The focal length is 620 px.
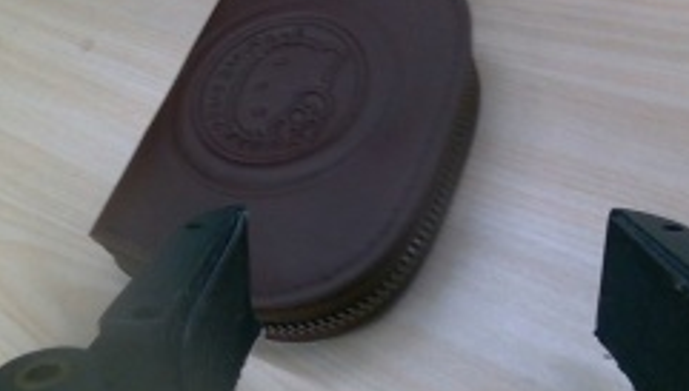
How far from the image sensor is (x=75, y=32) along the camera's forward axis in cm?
24.3

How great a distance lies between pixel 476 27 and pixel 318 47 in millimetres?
53

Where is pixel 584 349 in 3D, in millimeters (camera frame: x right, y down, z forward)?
(56, 36, 141)

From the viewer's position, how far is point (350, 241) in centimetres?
13.9

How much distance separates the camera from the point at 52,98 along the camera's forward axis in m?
0.229

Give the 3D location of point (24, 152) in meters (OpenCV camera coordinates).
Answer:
(-0.111, -0.015, 0.221)

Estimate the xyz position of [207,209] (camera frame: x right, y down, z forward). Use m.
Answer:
(-0.033, 0.004, 0.154)

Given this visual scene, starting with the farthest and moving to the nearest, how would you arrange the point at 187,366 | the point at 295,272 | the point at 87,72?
1. the point at 87,72
2. the point at 295,272
3. the point at 187,366

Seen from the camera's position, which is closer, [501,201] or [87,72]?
[501,201]

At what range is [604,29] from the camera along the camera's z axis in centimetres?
17.6

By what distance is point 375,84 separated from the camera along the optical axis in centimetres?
15.7

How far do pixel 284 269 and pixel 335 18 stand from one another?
0.073m

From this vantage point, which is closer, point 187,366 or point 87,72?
point 187,366

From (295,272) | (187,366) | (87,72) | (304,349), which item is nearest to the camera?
(187,366)

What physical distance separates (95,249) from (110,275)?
1.1 centimetres

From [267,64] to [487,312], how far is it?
87 millimetres

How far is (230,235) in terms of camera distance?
93 mm

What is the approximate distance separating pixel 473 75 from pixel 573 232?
4.9 centimetres

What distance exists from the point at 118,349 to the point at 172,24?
7.20 inches

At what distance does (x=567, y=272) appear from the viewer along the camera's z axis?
0.150 m

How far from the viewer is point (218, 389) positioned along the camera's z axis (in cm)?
8.4

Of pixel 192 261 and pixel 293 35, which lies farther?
pixel 293 35

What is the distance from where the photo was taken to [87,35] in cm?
23.9
